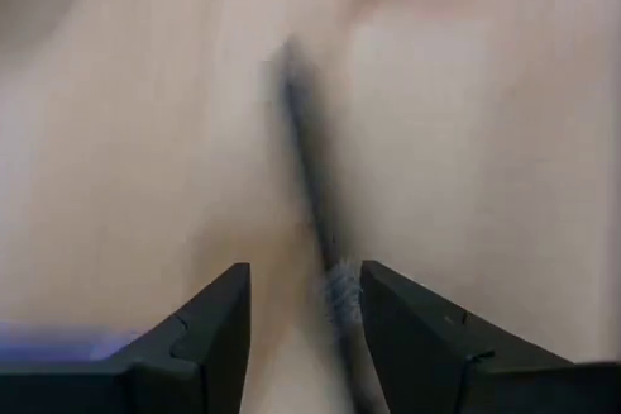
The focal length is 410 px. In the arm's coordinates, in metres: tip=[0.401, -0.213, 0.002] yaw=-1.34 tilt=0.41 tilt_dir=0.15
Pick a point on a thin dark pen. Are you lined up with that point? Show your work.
Thin dark pen: at (318, 205)
Spot straight below the gripper: (308, 279)
Offset right in the picture ~ 0.003 m
Offset up in the picture ~ 0.021 m
Picture right, in the arm's axes = (cos(yaw), sin(yaw)) = (cos(-1.34), sin(-1.34)) = (0.229, -0.973)
Picture up, in the arm's axes = (-sin(yaw), cos(yaw)) = (0.973, 0.229)
Move = offset right * picture right + offset up * picture up = 0.003 * (0.229, -0.973) + 0.021 * (0.973, 0.229) = (0.021, 0.002) m
New position = tip + move = (0.401, -0.213) + (0.021, 0.002) = (0.422, -0.211) m
Length of the move = sqrt(0.021**2 + 0.002**2) = 0.021 m
Lined up (within 0.02 m)? 0.021 >= 0.02, so no
